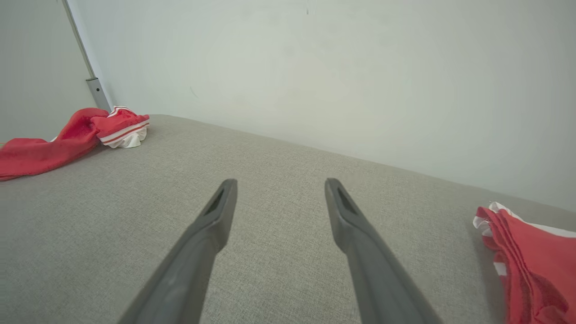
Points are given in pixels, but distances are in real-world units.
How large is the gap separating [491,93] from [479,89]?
22 mm

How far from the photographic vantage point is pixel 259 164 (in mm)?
365

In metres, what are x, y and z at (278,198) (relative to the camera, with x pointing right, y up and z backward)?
(-0.011, -0.050, -0.296)

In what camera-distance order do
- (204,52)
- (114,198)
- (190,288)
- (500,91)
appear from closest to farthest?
1. (190,288)
2. (114,198)
3. (500,91)
4. (204,52)

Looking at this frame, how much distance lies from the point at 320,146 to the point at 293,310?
46.0 cm

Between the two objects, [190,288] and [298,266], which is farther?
[298,266]

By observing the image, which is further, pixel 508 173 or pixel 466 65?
pixel 508 173

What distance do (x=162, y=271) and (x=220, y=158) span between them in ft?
1.065

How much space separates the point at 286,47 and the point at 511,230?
20.01 inches

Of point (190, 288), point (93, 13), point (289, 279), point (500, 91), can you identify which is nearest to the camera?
point (190, 288)

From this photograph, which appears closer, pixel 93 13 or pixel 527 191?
pixel 527 191

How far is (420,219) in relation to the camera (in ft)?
0.903

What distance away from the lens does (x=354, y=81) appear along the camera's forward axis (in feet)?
1.608

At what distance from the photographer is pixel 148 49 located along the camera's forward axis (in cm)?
69.6

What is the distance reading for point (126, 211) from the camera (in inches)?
10.71

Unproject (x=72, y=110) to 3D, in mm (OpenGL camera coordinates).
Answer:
(-808, 188, -796)

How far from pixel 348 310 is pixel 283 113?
19.54 inches

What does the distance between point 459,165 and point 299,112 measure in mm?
392

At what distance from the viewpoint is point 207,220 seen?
8.1 centimetres

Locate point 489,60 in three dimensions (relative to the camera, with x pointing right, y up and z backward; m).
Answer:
(0.362, 0.180, -0.377)

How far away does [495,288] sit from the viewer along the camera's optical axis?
0.203 m

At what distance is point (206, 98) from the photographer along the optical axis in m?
0.694

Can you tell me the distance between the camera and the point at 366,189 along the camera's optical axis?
323mm
